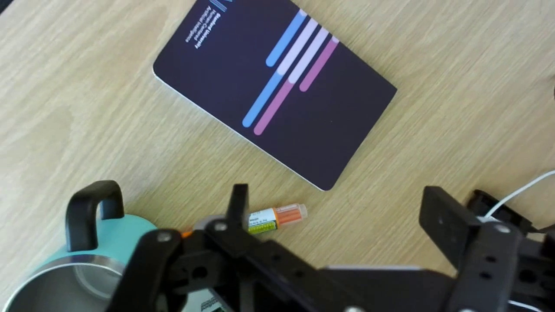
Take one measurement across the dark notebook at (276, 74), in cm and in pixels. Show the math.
Physical span ~ 13.2 cm
Opposite edges: (237, 132), (314, 20)
Span in the image = sqrt((314 - 237)**2 + (132 - 20)**2) = 136 px
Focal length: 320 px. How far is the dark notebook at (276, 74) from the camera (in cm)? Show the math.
Depth = focal length * physical span / span in the image = 320 * 13.2 / 136 = 31.1 cm
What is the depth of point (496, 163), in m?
0.38
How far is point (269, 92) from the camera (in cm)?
31.2
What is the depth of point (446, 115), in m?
0.36
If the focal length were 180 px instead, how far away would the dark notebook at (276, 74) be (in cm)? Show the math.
Depth = focal length * physical span / span in the image = 180 * 13.2 / 136 = 17.5 cm
